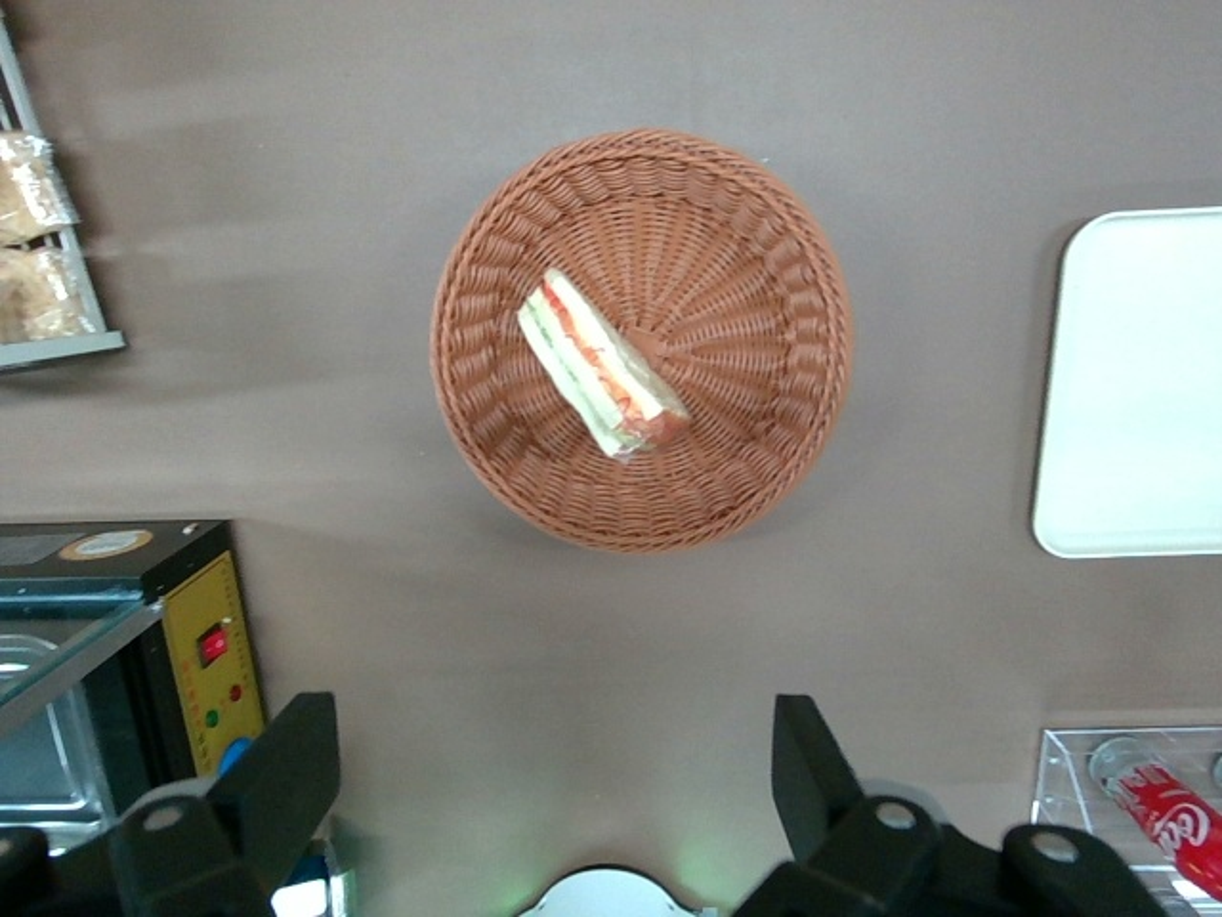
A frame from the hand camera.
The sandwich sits 19.2 inches from the camera.
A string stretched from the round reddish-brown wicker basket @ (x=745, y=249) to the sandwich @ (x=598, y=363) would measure 5.7 inches.
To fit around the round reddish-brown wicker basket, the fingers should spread 11.4 inches.
